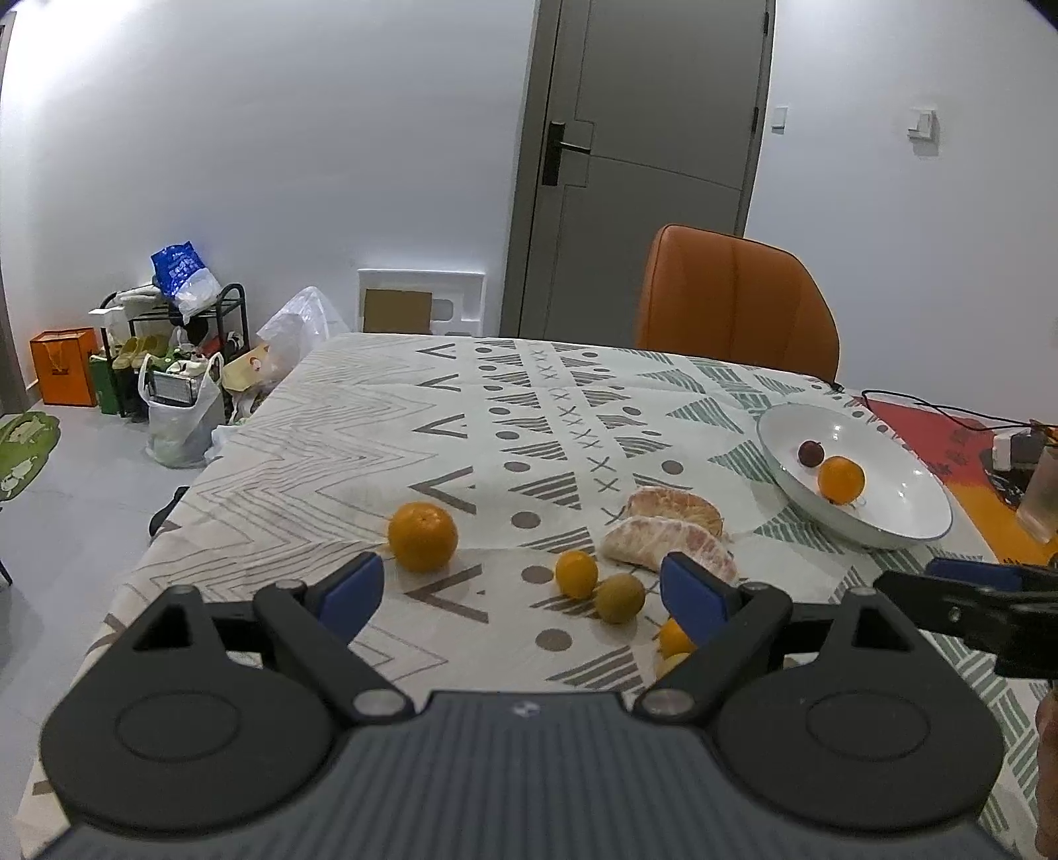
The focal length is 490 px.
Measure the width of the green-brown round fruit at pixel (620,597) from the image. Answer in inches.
1

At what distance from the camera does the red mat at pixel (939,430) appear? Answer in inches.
23

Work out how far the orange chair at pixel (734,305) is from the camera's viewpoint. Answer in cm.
88

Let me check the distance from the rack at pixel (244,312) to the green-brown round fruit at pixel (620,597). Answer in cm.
188

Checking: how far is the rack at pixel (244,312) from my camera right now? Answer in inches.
64

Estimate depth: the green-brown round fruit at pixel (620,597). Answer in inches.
10

